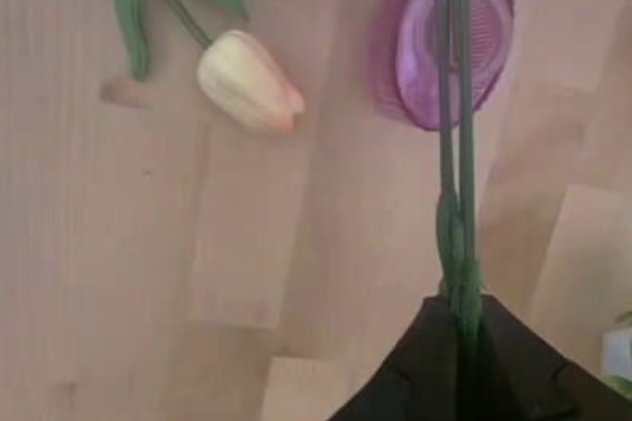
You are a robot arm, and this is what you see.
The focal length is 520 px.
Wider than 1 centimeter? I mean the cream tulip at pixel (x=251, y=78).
yes
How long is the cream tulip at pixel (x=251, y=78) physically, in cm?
Around 4.5 centimeters, longest side.
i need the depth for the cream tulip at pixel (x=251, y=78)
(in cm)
Estimated at 20.5 centimeters.
